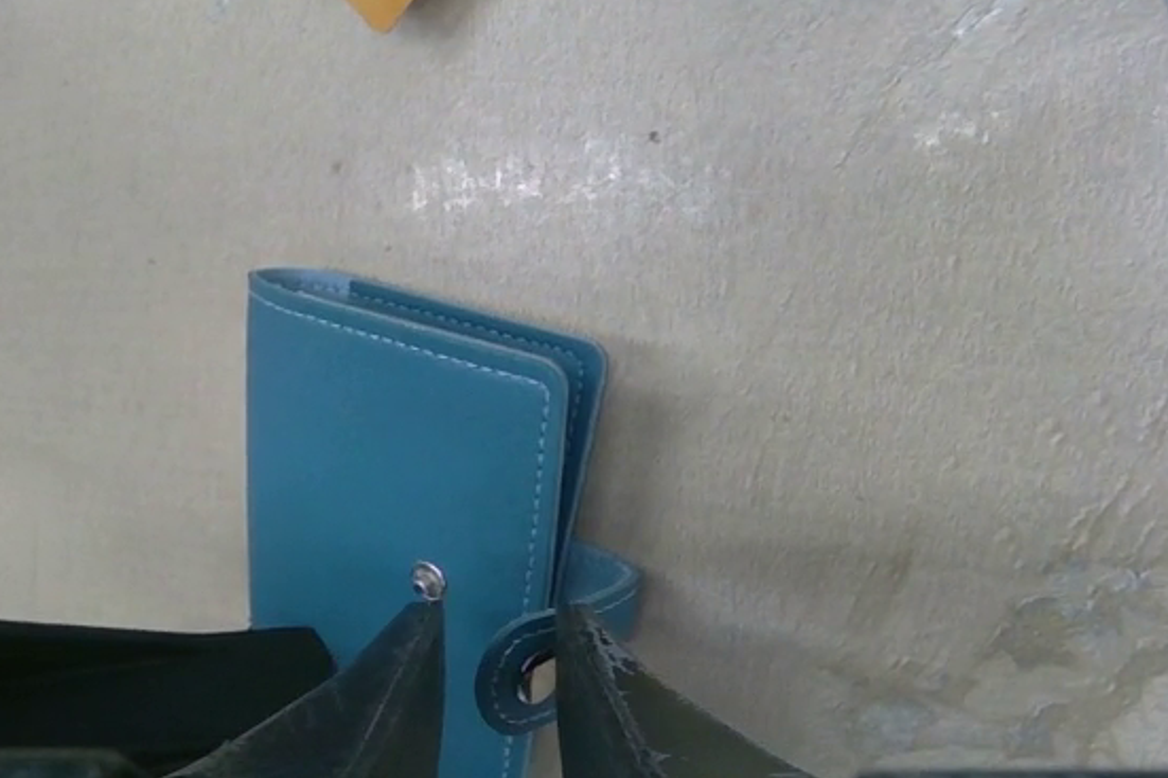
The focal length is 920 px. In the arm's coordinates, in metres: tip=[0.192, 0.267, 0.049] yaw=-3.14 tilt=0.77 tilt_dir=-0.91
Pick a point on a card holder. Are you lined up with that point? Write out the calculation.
Card holder: pixel (425, 403)
Going straight down, the gripper lands at: (589, 568)
Error right in the picture ≈ -0.023 m
Error up in the picture ≈ 0.033 m
Picture right, in the arm's axes = (cos(yaw), sin(yaw)) = (cos(-3.14), sin(-3.14)) = (-1.000, -0.002)
Picture up, in the arm's axes = (-sin(yaw), cos(yaw)) = (0.002, -1.000)
Move = error right * picture right + error up * picture up = -0.023 * (-1.000, -0.002) + 0.033 * (0.002, -1.000) = (0.023, -0.033) m
Target = tip + move = (0.192, 0.267) + (0.023, -0.033) = (0.215, 0.234) m
Length of the move = sqrt(0.023^2 + (-0.033)^2) = 0.040 m
Lined up (within 0.02 m)? 0.040 >= 0.02, so no
